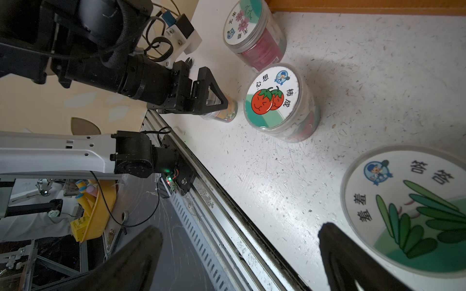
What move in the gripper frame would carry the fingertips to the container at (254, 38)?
right by 25 mm / up by 109 mm / forward by 226 mm
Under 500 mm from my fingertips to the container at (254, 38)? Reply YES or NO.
YES
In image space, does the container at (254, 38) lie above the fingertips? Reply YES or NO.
YES
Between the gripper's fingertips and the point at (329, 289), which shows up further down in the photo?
the point at (329, 289)
